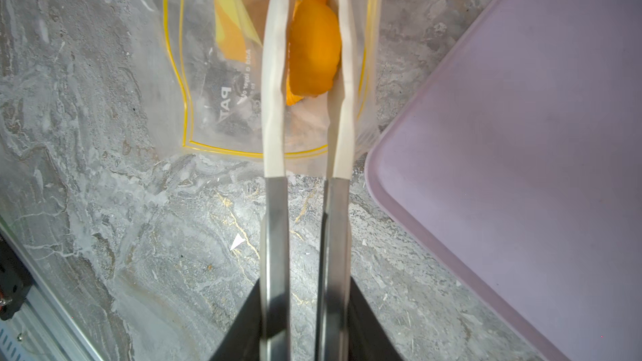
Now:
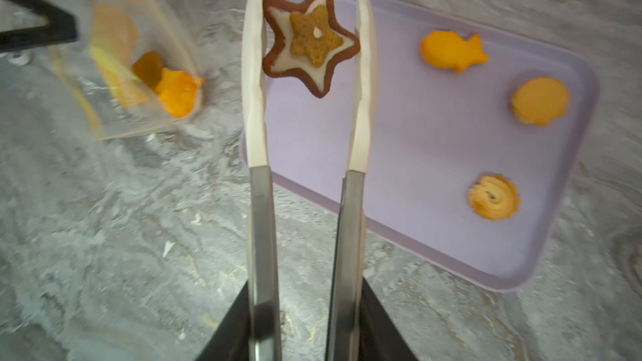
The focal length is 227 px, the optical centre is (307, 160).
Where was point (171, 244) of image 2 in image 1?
[242, 240]
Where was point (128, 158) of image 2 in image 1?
[209, 118]
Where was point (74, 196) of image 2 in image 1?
[141, 140]
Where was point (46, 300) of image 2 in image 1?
[98, 240]
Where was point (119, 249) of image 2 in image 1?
[181, 220]
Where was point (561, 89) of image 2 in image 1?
out of view
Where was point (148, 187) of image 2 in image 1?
[227, 162]
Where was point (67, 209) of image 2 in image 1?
[131, 153]
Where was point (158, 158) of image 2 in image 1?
[247, 131]
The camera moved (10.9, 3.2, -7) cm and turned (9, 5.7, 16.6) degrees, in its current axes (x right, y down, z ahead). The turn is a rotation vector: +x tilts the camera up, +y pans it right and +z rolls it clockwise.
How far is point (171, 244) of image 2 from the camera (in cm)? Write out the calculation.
Match in image 1: (242, 240)
Lens distortion: small
With the camera's turn undone = (242, 240) rotated by (-9, -5.7, -16.6) degrees = (245, 307)
Disparity in x = 245 - 171 = 74 px
Pixels from centre = 245 - 307 = -62 px
Depth = (focal length * move right - pixels from centre * move ahead) / disparity = (227 * 10.9 - (-62) * (-7)) / 74 = (2474.3 - 434) / 74 = 2040.3 / 74 = 27.6 cm
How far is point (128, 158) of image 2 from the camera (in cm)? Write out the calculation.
Match in image 1: (209, 118)
Lens distortion: small
With the camera's turn undone = (209, 118) rotated by (-9, -5.7, -16.6) degrees = (179, 187)
Disparity in x = 179 - 128 = 51 px
Pixels from centre = 179 - 307 = -128 px
Depth = (focal length * move right - pixels from centre * move ahead) / disparity = (227 * 10.9 - (-128) * (-7)) / 51 = (2474.3 - 896) / 51 = 1578.3 / 51 = 30.9 cm
